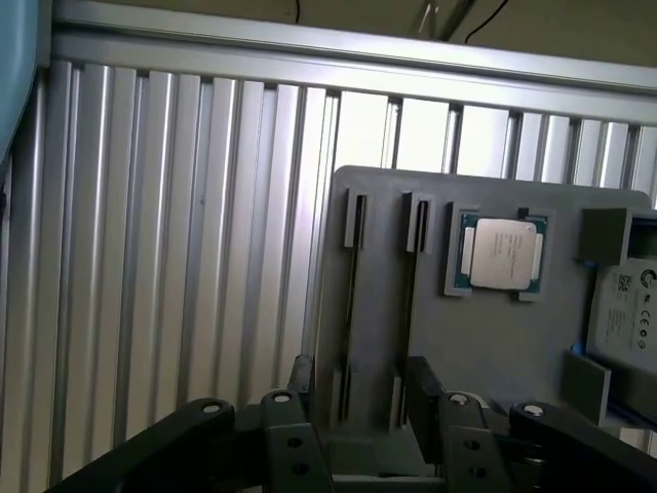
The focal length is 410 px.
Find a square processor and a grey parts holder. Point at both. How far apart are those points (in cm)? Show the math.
Square processor: pixel (500, 251), depth ≈ 24.4 cm
Grey parts holder: pixel (494, 346), depth ≈ 26.2 cm
Gap across the image ≈ 6.2 cm
Depth gap = 26.2 − 24.4 = 1.8 cm
Total distance = √(gap across the image² + depth gap²) = √(6.2² + 1.8²) = 6.5 cm
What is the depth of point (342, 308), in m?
0.26
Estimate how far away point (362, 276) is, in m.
0.26
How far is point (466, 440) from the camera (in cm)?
8.3
